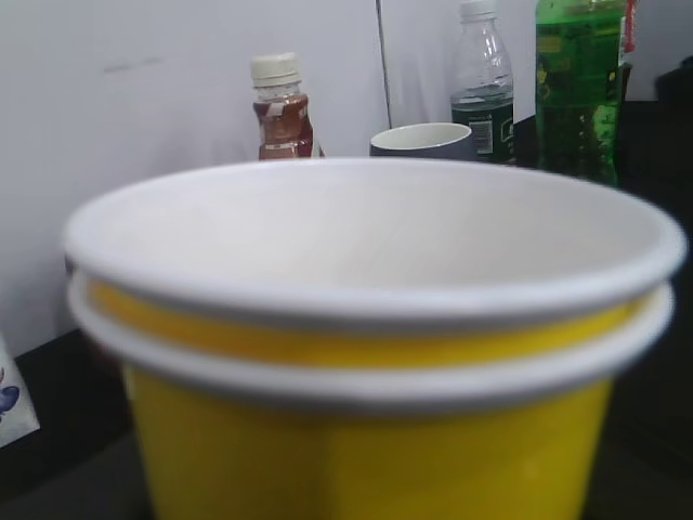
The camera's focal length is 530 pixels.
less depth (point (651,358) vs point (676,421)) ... point (676,421)
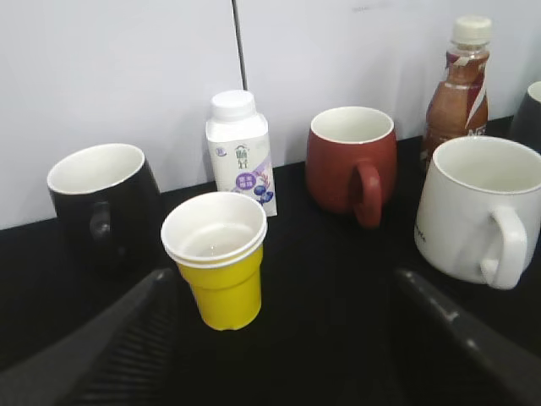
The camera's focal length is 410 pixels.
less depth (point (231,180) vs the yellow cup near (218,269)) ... the yellow cup near (218,269)
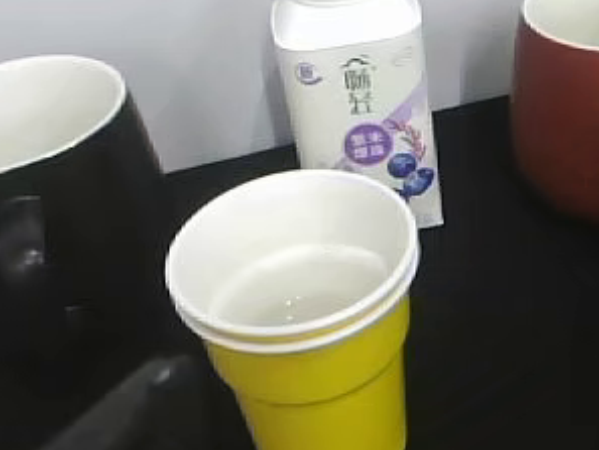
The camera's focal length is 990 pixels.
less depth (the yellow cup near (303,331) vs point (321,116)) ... the yellow cup near (303,331)
